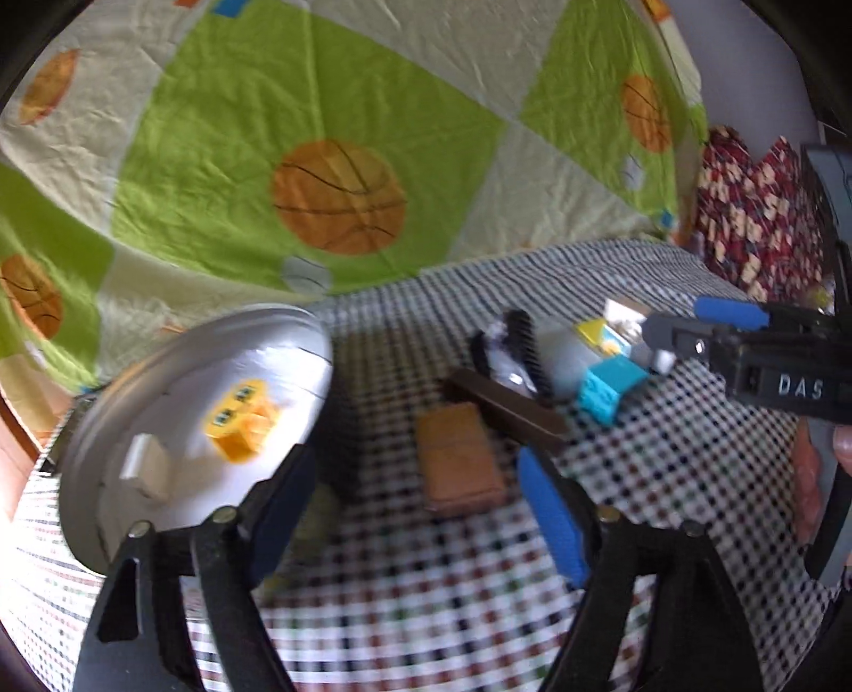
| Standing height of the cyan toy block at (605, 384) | 3.1 centimeters |
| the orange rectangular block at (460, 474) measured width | 4.2 centimeters |
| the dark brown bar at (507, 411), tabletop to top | 2.4 centimeters |
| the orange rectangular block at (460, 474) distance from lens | 17.0 centimeters |
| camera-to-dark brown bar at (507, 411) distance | 19.4 centimeters |
